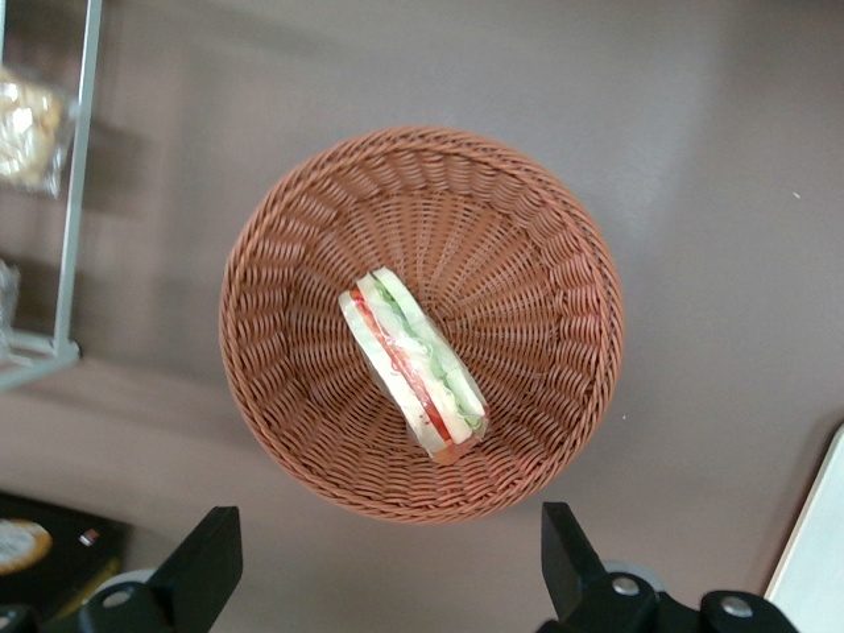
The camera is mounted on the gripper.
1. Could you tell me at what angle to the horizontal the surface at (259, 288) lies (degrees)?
62
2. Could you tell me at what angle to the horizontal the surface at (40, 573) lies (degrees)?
88
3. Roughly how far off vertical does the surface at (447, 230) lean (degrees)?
83
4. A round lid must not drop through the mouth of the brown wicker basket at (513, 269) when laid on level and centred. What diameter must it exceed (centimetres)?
27.3
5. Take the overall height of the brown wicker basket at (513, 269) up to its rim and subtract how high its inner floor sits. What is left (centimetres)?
4.4
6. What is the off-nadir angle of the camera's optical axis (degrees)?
9
